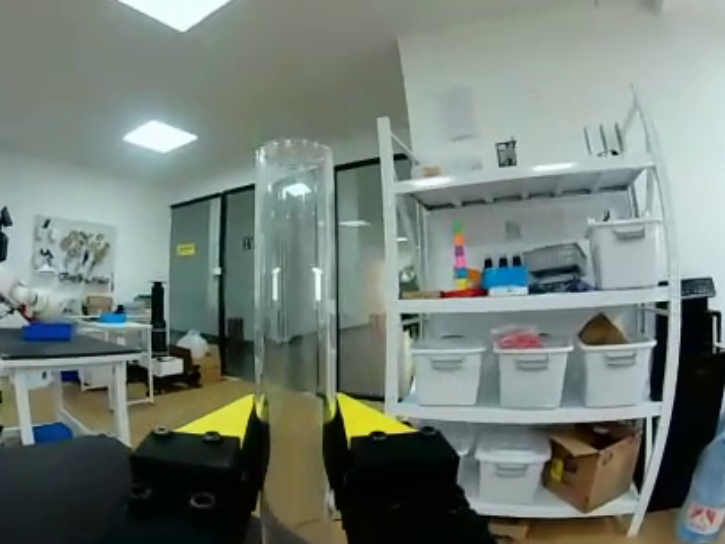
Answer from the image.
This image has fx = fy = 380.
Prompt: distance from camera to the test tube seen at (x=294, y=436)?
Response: Its depth is about 0.3 feet.

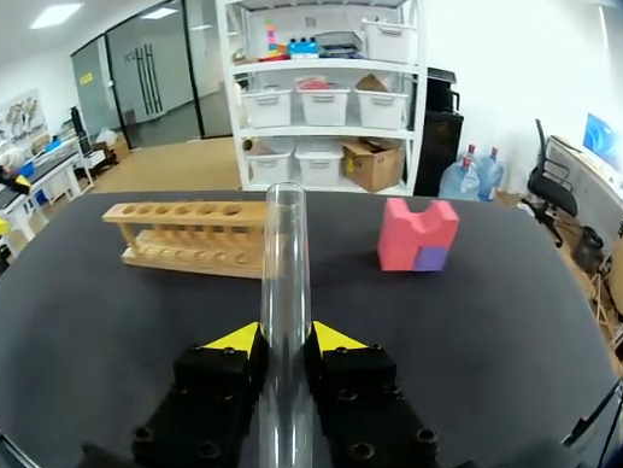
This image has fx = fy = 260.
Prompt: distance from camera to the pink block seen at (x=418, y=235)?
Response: Its depth is about 0.9 feet.

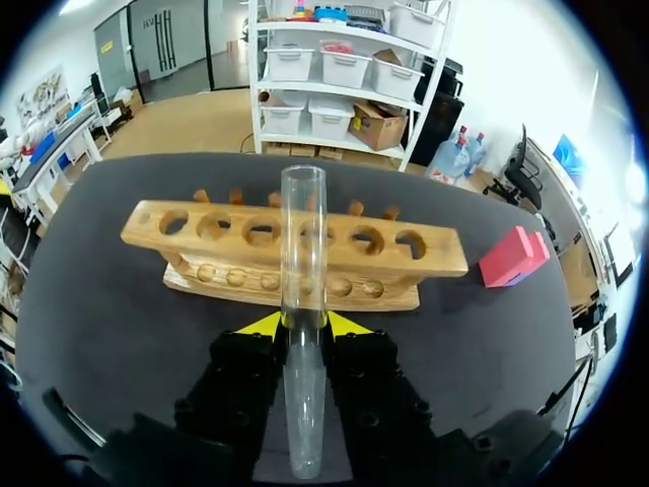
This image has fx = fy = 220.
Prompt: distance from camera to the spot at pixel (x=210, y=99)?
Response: Its depth is about 7.5 feet.

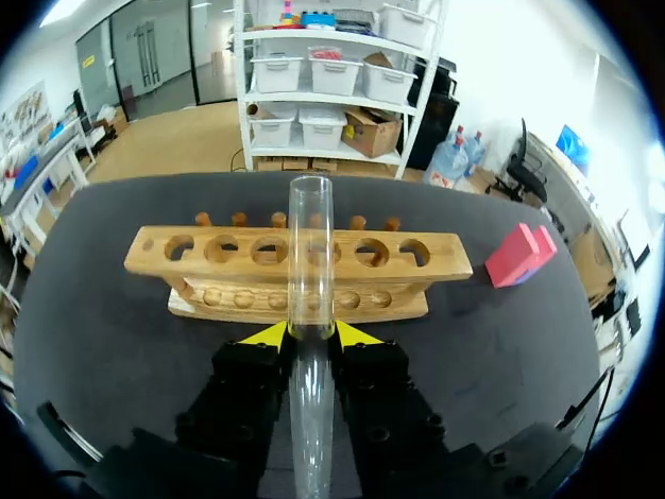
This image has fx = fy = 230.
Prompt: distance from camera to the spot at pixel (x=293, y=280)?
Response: Its depth is about 0.3 feet.

